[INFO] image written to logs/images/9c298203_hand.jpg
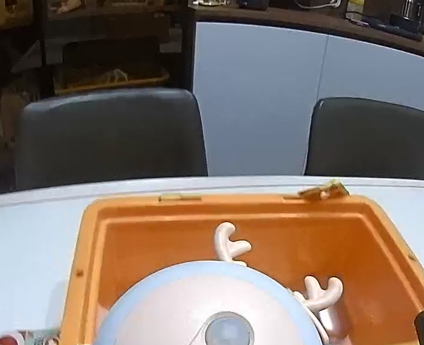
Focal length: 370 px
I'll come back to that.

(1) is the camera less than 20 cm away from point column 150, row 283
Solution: Yes
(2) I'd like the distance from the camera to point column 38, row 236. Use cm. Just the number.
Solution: 49.6
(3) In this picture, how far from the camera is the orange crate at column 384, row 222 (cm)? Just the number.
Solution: 33.6
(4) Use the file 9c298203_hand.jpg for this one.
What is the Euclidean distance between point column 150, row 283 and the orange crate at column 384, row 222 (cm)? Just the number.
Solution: 30.3
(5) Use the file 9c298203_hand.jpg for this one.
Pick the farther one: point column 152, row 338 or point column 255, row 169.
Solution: point column 255, row 169
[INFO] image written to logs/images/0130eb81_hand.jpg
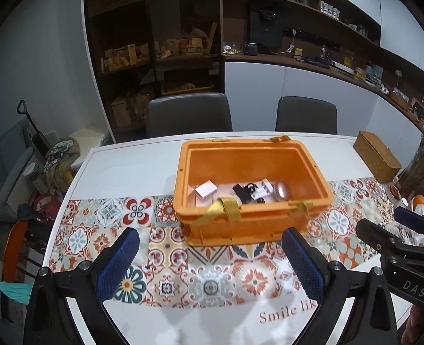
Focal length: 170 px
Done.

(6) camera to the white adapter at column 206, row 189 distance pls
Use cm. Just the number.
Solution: 43.7
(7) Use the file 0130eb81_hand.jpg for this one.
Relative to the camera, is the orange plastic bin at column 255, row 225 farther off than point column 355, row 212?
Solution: No
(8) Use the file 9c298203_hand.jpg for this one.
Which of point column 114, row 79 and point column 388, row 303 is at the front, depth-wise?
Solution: point column 388, row 303
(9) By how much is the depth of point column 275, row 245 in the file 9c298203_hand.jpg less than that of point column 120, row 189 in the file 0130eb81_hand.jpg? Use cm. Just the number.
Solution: 11.8
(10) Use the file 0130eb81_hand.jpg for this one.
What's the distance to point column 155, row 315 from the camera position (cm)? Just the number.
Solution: 24.7
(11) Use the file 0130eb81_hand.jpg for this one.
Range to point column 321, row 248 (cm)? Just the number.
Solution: 33.6
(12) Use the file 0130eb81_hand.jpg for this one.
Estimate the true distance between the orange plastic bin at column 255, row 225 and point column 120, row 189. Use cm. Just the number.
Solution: 40.9
